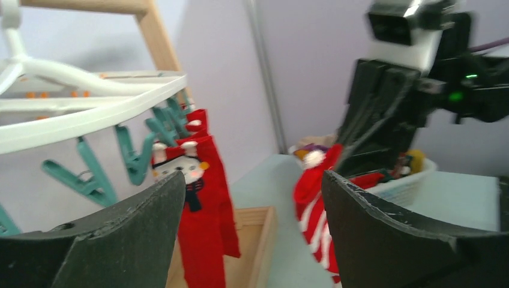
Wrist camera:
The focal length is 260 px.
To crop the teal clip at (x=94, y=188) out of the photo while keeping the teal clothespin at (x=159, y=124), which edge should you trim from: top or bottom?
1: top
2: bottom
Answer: 2
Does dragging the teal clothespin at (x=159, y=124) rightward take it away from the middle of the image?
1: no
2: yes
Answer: 1
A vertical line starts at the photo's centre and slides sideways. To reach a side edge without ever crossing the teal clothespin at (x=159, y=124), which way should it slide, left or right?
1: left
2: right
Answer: 2
